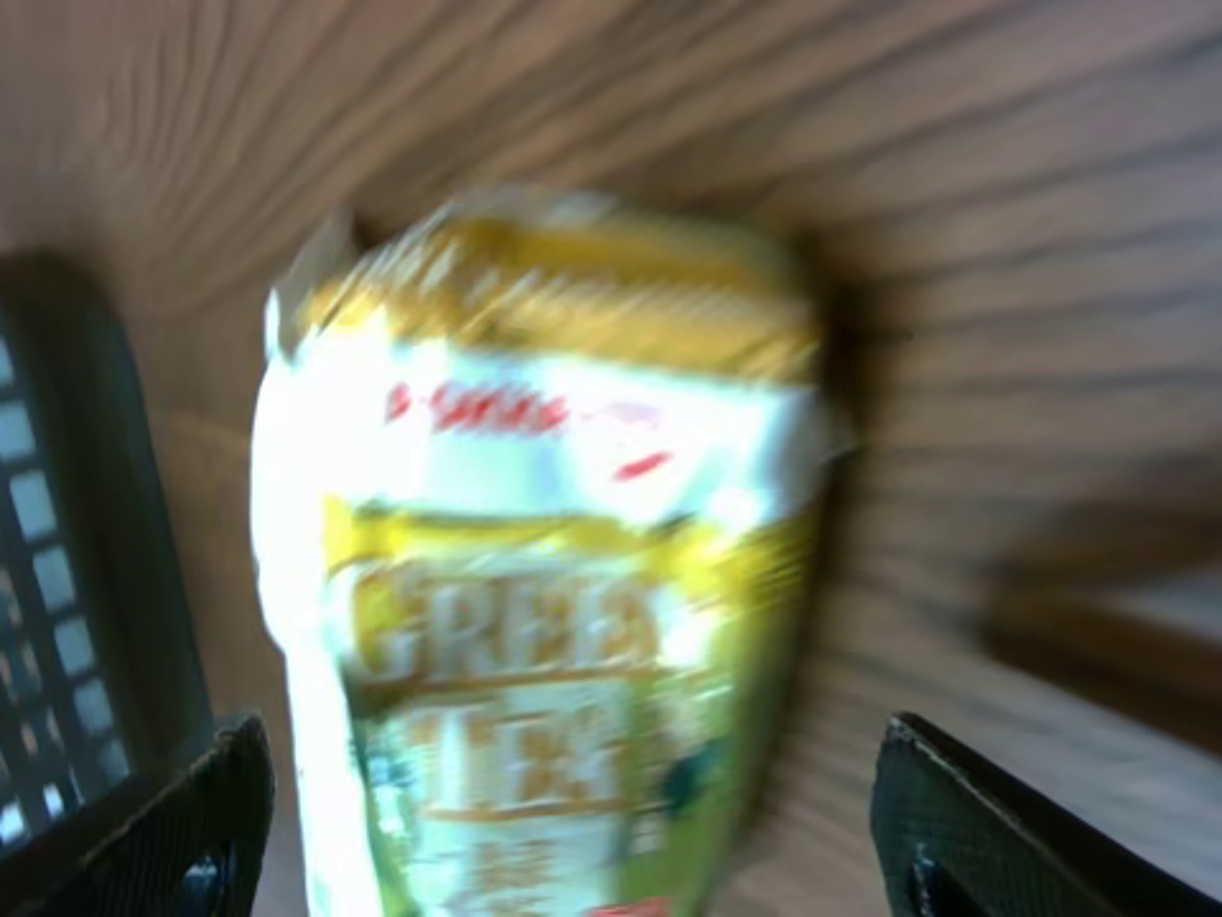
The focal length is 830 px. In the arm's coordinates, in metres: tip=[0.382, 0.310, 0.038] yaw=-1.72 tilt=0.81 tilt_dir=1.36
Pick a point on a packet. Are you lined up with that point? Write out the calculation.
Packet: at (553, 612)
Where the gripper would land if lowered vertically: (672, 686)
Gap right in the picture ≈ -0.012 m
Gap up in the picture ≈ 0.010 m
Picture right, in the arm's axes = (cos(yaw), sin(yaw)) = (cos(-1.72), sin(-1.72)) = (-0.149, -0.989)
Picture up, in the arm's axes = (-sin(yaw), cos(yaw)) = (0.989, -0.149)
Move = gap right × picture right + gap up × picture up = -0.012 × (-0.149, -0.989) + 0.010 × (0.989, -0.149) = (0.012, 0.010) m
New position = tip + move = (0.382, 0.310) + (0.012, 0.010) = (0.394, 0.320) m
Distance to move = √(0.012² + 0.010²) = 0.016 m
Lined up (within 0.02 m)? 0.016 < 0.02, so yes
